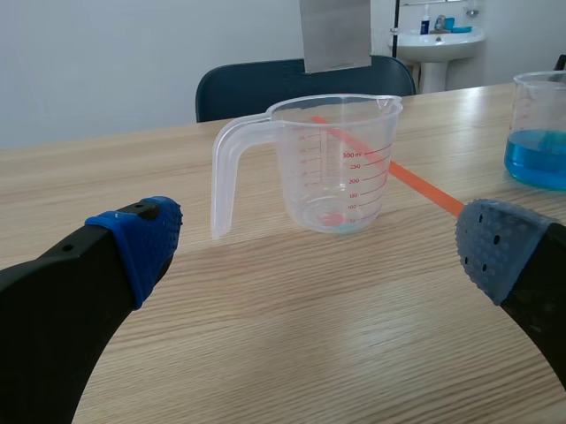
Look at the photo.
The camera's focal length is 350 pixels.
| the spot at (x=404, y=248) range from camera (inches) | 9.6 |
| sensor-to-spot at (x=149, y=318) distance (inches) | 7.9 |
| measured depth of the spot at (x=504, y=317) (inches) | 7.2 |
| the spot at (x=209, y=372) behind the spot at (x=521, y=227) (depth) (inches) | 3.3 |
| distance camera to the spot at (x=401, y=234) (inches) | 10.2 |
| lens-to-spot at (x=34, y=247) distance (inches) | 10.8 |
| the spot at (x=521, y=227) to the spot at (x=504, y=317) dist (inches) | 5.0 |
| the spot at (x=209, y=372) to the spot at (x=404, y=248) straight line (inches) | 6.0 |
